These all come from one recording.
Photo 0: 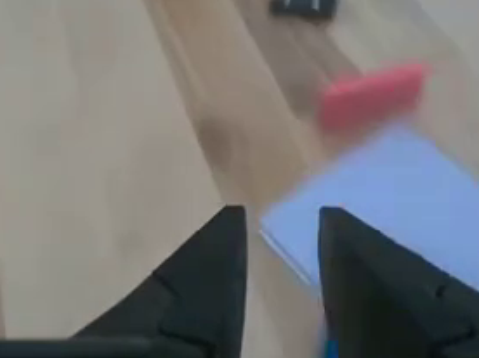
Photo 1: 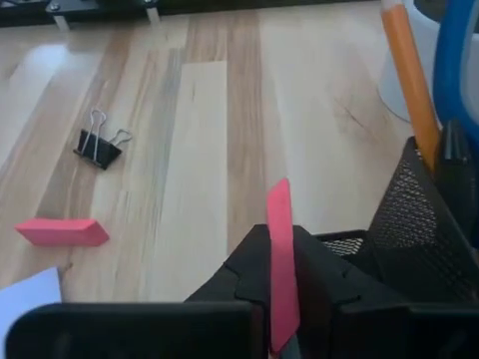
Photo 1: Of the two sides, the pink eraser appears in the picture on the left.
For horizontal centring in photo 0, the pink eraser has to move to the left.
